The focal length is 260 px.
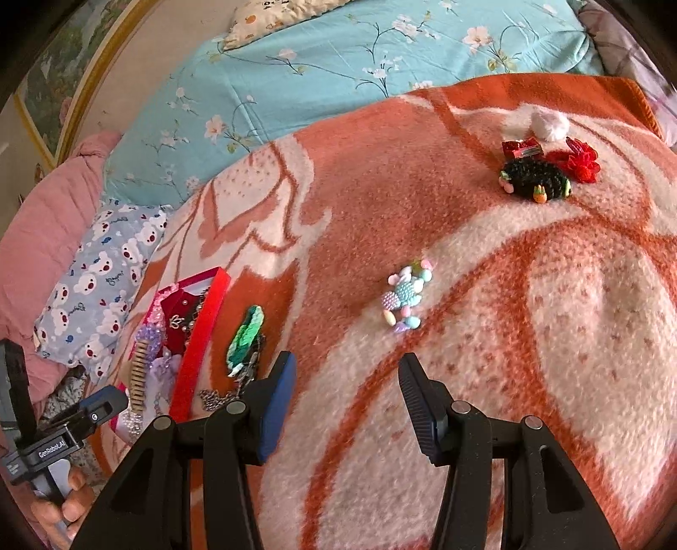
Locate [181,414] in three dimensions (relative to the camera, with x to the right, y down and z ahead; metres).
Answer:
(-0.187, 0.143, 0.235)

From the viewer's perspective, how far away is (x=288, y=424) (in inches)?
6.77

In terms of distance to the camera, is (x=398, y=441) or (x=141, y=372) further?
(x=141, y=372)

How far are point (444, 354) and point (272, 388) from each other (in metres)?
0.112

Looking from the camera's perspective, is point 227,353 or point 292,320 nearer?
point 292,320

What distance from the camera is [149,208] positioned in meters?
0.612

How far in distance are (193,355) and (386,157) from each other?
0.365m

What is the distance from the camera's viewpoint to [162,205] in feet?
2.074

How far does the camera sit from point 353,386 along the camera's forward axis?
171mm

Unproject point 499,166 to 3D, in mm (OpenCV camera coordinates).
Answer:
(165, -131, 218)

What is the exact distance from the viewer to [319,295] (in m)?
0.258

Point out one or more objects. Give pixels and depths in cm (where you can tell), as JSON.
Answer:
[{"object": "pastel bead clip", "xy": [404, 296], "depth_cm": 18.4}, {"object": "bear-print pillow", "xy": [102, 271]}, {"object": "white pompom", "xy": [550, 125]}]

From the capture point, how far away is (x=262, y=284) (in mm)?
344

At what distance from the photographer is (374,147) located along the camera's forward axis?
363 mm

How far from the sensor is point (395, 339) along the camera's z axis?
7.08 inches

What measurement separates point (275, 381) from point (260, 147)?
51.3cm

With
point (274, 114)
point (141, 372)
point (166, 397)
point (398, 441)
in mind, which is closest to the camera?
point (398, 441)

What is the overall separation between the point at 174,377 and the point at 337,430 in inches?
9.35
